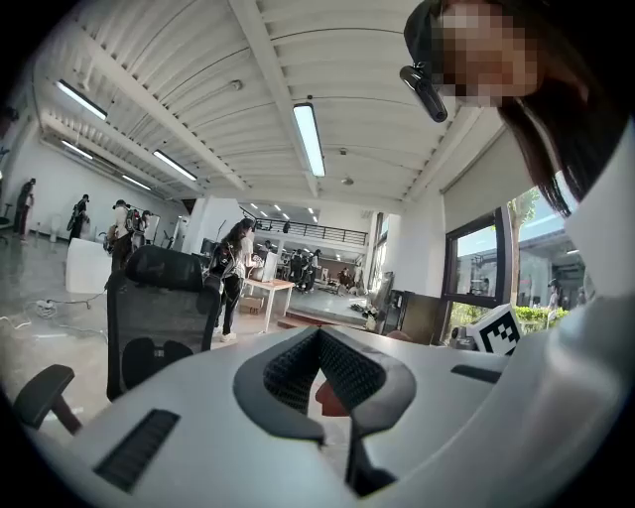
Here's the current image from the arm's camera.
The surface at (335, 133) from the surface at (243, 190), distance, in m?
Approximately 3.04 m.
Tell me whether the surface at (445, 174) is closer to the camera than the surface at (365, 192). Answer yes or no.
Yes.
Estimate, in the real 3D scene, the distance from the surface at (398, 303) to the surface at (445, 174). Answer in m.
Approximately 1.96 m.
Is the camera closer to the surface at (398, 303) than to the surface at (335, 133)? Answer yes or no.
Yes.
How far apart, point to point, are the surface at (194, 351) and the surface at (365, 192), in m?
Approximately 3.54 m.
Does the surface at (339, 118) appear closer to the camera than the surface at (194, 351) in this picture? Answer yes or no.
No.
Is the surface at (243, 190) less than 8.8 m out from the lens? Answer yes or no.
Yes.
